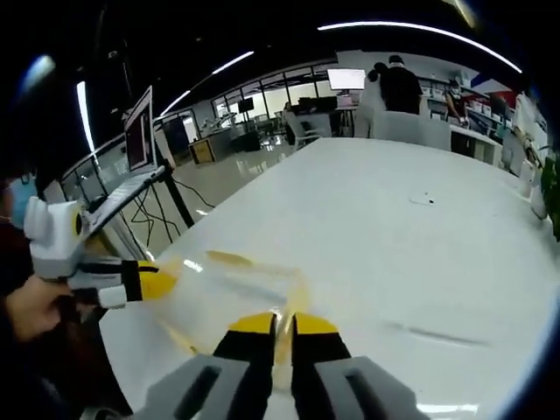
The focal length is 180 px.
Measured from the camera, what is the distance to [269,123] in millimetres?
4144

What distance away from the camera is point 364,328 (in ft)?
0.512

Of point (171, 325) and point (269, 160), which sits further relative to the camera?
point (269, 160)

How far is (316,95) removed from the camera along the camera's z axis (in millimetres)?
3806

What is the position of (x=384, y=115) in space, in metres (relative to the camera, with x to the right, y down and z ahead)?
(0.522, -0.534, 0.698)

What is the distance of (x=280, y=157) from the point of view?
302.5cm

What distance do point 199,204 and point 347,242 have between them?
2142mm

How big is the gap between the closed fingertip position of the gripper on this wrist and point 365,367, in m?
0.083

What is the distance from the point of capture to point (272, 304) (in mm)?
195

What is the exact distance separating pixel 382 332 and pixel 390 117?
94.5 centimetres

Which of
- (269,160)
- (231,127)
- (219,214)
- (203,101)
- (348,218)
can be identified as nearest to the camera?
(348,218)

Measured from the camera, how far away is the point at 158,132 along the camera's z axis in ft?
13.411

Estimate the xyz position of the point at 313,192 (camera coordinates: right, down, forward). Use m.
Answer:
(0.077, -0.068, 0.417)

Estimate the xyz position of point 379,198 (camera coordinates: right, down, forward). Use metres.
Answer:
(0.209, -0.051, 0.346)

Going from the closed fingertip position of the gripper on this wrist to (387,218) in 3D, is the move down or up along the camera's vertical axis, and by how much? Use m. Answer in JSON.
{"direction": "up", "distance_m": 0.062}

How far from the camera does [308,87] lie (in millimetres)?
3746

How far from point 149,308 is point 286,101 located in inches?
202.59

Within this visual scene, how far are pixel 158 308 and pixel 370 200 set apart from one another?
1.453 ft

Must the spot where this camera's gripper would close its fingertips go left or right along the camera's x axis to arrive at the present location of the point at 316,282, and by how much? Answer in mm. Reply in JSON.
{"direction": "right", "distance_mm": 34}

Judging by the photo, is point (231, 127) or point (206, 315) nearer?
point (206, 315)

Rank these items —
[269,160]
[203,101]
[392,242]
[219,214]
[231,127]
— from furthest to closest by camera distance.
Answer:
[203,101] → [231,127] → [269,160] → [219,214] → [392,242]

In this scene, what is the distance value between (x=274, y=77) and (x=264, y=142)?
2.042m

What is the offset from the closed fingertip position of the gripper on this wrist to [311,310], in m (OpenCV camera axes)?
(0.024, 0.046, 0.064)

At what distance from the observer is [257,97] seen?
4291mm

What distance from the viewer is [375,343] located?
0.138m

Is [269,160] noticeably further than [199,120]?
No

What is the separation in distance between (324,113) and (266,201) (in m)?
3.742
